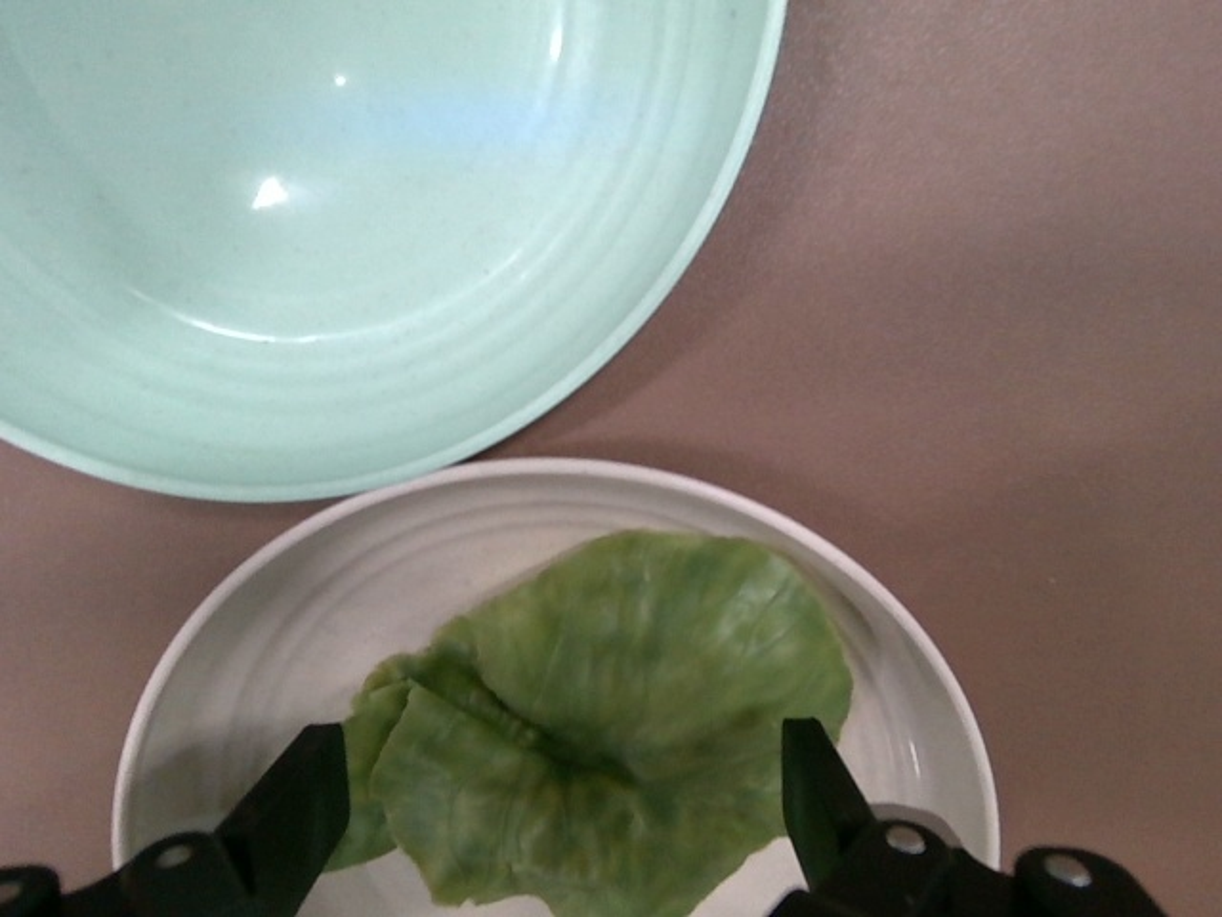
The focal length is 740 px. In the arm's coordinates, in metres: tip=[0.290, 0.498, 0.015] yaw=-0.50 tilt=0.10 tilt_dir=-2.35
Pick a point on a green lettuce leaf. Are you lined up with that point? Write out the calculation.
Green lettuce leaf: pixel (611, 707)
Going straight down, the gripper lands at: (567, 730)
Error right in the image ≈ 0.010 m
Error up in the image ≈ 0.011 m
Image right, in the arm's axes = (cos(yaw), sin(yaw)) = (cos(-0.50), sin(-0.50)) = (0.878, -0.479)
Image up, in the arm's axes = (-sin(yaw), cos(yaw)) = (0.479, 0.878)
Move = error right · image right + error up · image up = 0.010 · (0.878, -0.479) + 0.011 · (0.479, 0.878) = (0.014, 0.005) m
New position = tip + move = (0.290, 0.498) + (0.014, 0.005) = (0.304, 0.503) m
Length of the move = √(0.014² + 0.005²) = 0.015 m
Lined up (within 0.02 m)? 0.015 < 0.02, so yes
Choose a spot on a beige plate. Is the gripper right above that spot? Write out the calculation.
Beige plate: pixel (289, 631)
Going straight down, the gripper lands at: (567, 730)
Error right in the image ≈ -0.061 m
Error up in the image ≈ 0.022 m
Image right, in the arm's axes = (cos(yaw), sin(yaw)) = (cos(-0.50), sin(-0.50)) = (0.878, -0.479)
Image up, in the arm's axes = (-sin(yaw), cos(yaw)) = (0.479, 0.878)
Move = error right · image right + error up · image up = -0.061 · (0.878, -0.479) + 0.022 · (0.479, 0.878) = (-0.043, 0.049) m
New position = tip + move = (0.290, 0.498) + (-0.043, 0.049) = (0.247, 0.547) m
Length of the move = √((-0.043)² + 0.049²) = 0.065 m
Lined up (within 0.02 m)? 0.065 ≥ 0.02, so no
